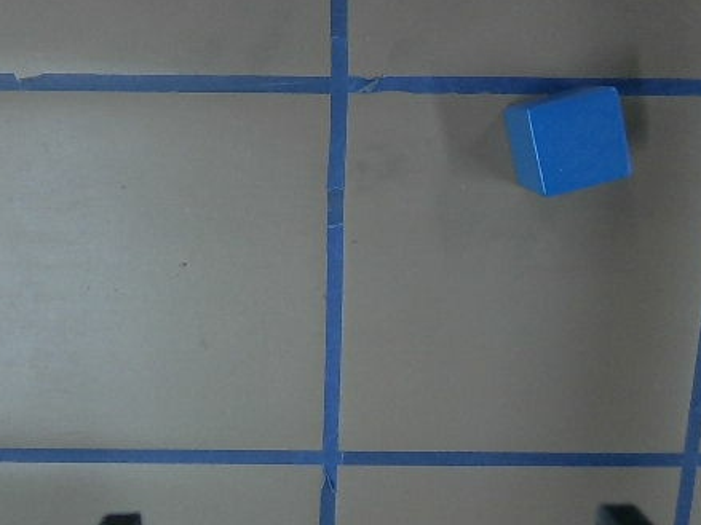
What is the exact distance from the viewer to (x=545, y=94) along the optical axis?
1.469 feet

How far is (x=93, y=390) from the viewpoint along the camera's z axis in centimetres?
47.2

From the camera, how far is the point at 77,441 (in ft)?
1.57

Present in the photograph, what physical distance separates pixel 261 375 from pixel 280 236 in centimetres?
9.2

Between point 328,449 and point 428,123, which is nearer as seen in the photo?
point 428,123

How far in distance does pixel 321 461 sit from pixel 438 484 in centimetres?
7.9

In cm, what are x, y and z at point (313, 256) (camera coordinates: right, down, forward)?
(-2.3, -0.4, 46.1)

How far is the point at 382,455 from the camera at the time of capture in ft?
1.61

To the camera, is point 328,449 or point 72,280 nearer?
point 72,280

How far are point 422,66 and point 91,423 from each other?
308mm

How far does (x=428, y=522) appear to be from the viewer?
50.5 cm

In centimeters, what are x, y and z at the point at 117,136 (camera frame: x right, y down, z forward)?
(-14.0, -7.6, 43.8)

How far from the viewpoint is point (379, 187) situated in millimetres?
454

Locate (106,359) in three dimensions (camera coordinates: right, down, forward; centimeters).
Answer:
(-15.6, 6.2, 46.8)

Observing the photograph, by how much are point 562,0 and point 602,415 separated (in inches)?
10.30

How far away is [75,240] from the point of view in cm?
45.0

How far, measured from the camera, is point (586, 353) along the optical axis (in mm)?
484

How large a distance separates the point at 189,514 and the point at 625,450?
0.959 feet

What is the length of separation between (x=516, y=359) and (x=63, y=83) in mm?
327

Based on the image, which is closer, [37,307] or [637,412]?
[37,307]

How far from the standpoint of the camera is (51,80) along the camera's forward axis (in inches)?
16.90
